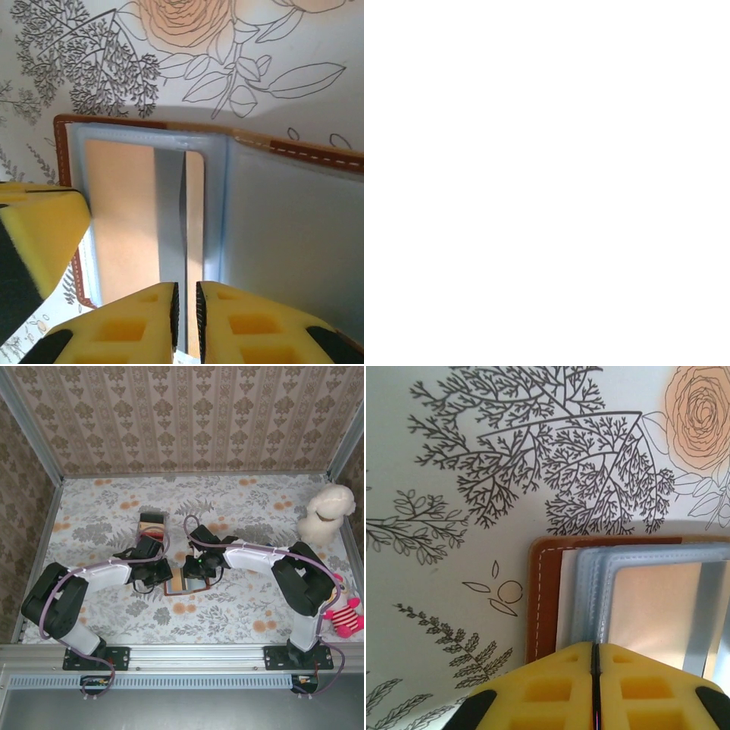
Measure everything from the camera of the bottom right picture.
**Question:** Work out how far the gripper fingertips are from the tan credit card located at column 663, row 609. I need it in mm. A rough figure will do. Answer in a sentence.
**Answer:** I'd put it at 28 mm.

